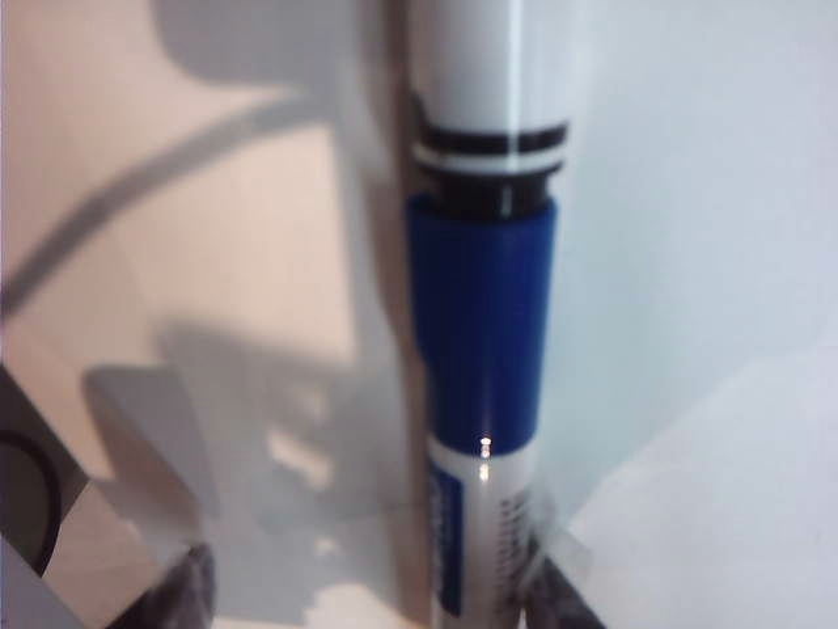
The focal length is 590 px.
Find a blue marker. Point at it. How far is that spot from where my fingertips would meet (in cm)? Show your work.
Where the fingertips would meet: at (370, 544), depth ≈ 9.6 cm
Blue marker: at (487, 72), depth ≈ 6.0 cm
Forward = object depth - fingertip depth = 6.0 - 9.6 = -3.6 cm
Right of the fingertips ≈ 1.5 cm
Down from the fingertips ≈ -6.1 cm
Straight-line distance = √(forward² + right² + down²) = √((-3.6)² + 1.5² + (-6.1)²) = 7.2 cm
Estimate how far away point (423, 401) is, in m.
0.09
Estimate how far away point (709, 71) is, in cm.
6.4
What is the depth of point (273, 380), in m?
0.09
